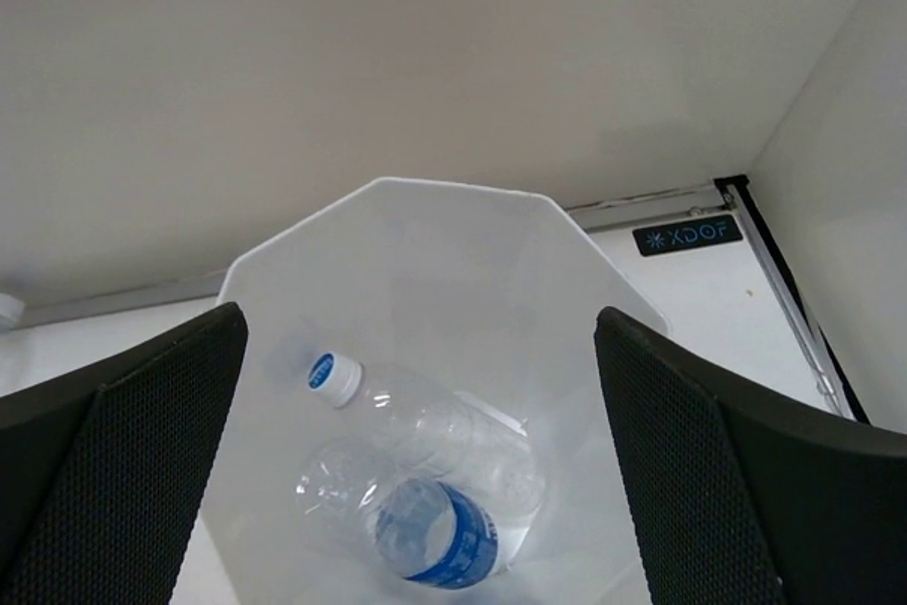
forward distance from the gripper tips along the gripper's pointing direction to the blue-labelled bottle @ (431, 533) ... 1.9 cm
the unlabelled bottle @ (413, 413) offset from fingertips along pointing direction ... 8.4 cm
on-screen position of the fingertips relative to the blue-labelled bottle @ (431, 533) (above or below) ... Above
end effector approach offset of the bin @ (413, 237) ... 13.8 cm
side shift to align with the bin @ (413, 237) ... Left by 1.2 cm
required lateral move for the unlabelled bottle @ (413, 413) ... Left
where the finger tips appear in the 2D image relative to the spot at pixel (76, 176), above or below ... Below
